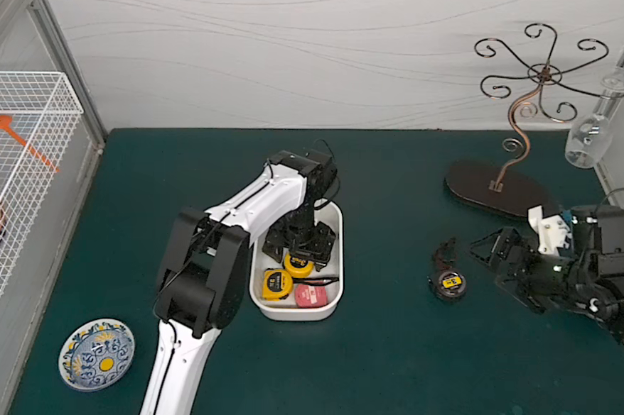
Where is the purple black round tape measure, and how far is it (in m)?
(452, 282), 0.944 m
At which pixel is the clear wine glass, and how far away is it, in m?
(587, 138), 0.905 m
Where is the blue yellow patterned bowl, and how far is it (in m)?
(101, 350), 0.885 m
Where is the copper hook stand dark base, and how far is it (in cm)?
(507, 186), 110.9 cm
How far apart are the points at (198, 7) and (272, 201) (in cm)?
51.4
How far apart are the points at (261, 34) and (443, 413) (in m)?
0.788
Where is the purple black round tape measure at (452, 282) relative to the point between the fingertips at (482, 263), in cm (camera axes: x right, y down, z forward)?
-1.4, 5.7, 13.8
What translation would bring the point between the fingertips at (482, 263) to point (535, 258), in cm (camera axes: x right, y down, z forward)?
4.4, -2.2, -9.3
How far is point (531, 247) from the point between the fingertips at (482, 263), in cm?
10.9
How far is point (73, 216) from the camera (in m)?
1.137
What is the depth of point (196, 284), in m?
0.610
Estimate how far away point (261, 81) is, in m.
1.147
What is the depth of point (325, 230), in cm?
93.2
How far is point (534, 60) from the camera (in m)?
0.915
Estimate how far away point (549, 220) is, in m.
0.753
